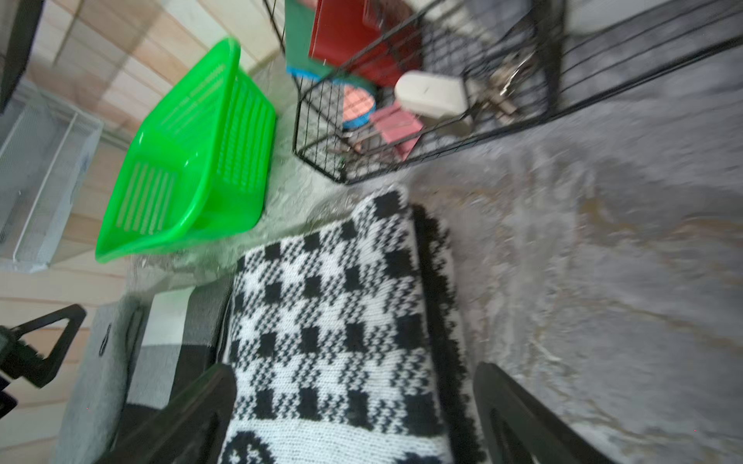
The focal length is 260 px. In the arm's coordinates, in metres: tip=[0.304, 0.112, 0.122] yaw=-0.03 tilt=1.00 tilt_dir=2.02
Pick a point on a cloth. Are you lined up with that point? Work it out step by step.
Cloth: pixel (346, 355)
Going straight down, the gripper lands at: (427, 365)
Error right in the picture: about -0.057 m
Error up in the picture: about 0.002 m
Picture right, in the arm's axes = (cos(yaw), sin(yaw)) = (cos(-0.03), sin(-0.03)) = (1.000, -0.030)
Picture up, in the arm's axes = (-sin(yaw), cos(yaw)) = (0.030, 1.000)
Move = error right * picture right + error up * picture up = -0.057 * (1.000, -0.030) + 0.002 * (0.030, 1.000) = (-0.057, 0.004) m
New position = tip + move = (0.304, 0.112) + (-0.057, 0.004) = (0.247, 0.116) m
Distance to move = sqrt((-0.057)^2 + 0.004^2) = 0.057 m
Lined up (within 0.02 m)? 0.057 >= 0.02, so no
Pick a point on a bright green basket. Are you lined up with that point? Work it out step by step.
Bright green basket: pixel (218, 192)
Going straight down, the gripper lands at: (427, 365)
Error right in the picture: about -0.230 m
Error up in the picture: about 0.159 m
Picture right, in the arm's axes = (cos(yaw), sin(yaw)) = (cos(-0.03), sin(-0.03)) = (1.000, -0.030)
Picture up, in the arm's axes = (-sin(yaw), cos(yaw)) = (0.030, 1.000)
Move = error right * picture right + error up * picture up = -0.230 * (1.000, -0.030) + 0.159 * (0.030, 1.000) = (-0.225, 0.166) m
New position = tip + move = (0.304, 0.112) + (-0.225, 0.166) = (0.079, 0.278) m
Distance to move = sqrt((-0.225)^2 + 0.166^2) = 0.280 m
Lined up (within 0.02 m)? 0.280 >= 0.02, so no
